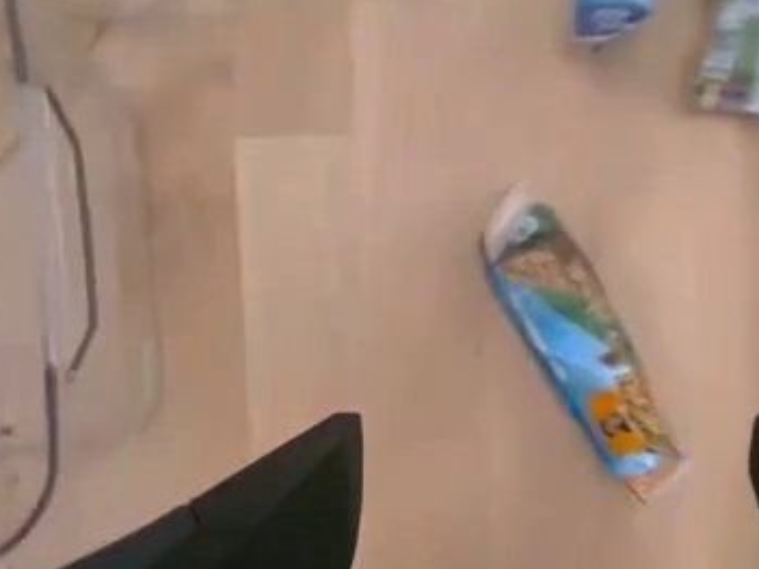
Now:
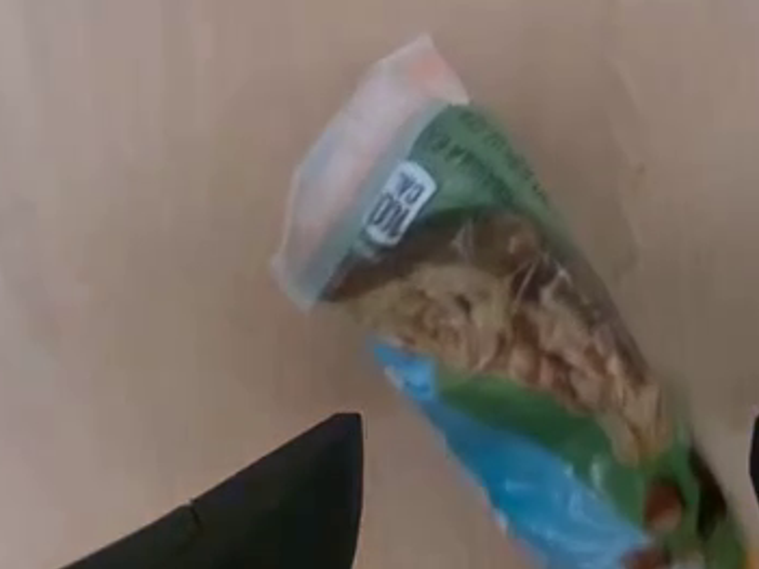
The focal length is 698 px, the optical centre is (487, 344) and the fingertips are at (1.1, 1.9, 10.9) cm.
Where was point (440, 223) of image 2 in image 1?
[537, 236]
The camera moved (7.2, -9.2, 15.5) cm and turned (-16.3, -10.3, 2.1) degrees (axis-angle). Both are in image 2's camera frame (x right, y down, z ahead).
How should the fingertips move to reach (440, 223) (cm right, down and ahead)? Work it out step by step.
Same point in image 1: (537, 236)
Lens distortion: small
Without the rotation = (537, 236) rotated by (16.3, 10.3, -2.1) degrees = (669, 5)
Shift in x = 669 − 440 = 229 px
Pixels from centre = 669 − 487 = 182 px
Depth = (focal length × move right − pixels from centre × move ahead) / shift = (698 × 7.2 − 182 × 15.5) / 229 = (5025.6 − 2821) / 229 = 2204.6 / 229 = 9.6 cm
Right of the camera = (x − centre x) × depth / focal length = (440 − 487) × 9.6 / 698 = -0.6 cm
Down from the camera = (y − centre y) × depth / focal length = (223 − 344) × 9.6 / 698 = -1.7 cm
From the fingertips = (right, down, depth) − fingertips = (-0.6, -1.7, 9.6) − (1.1, 1.9, 10.9) = (-1.7, -3.6, -1.3) cm
Between the fingers? no
